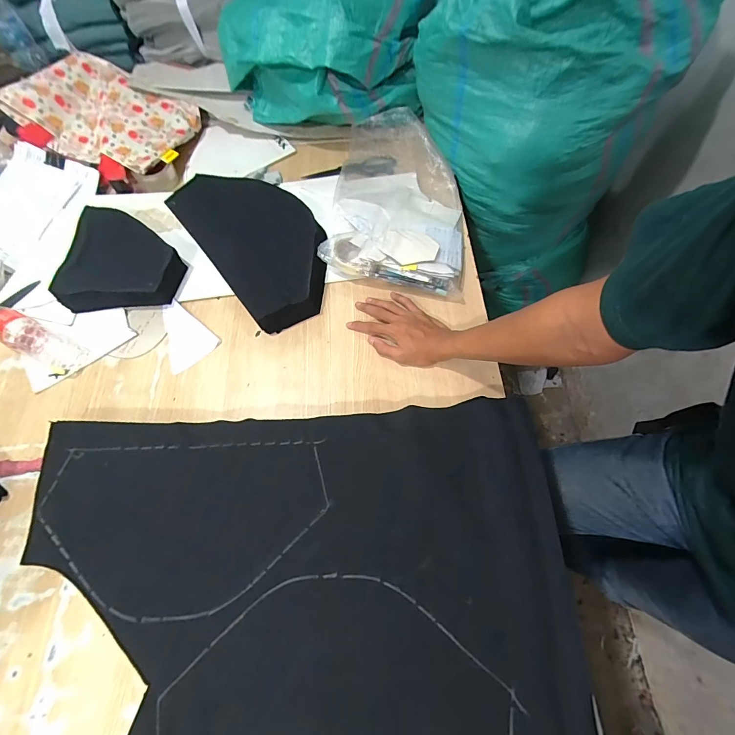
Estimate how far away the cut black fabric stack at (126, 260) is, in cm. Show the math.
Opposite edges: (57, 269), (187, 269)
Actual size ≈ 26.6 cm
Size in pixels = 187 − 57 = 130 px
Focal length ≈ 360 px
Depth = focal length × actual size ÷ size in pixels = 360 × 26.6 ÷ 130 = 73.7 cm
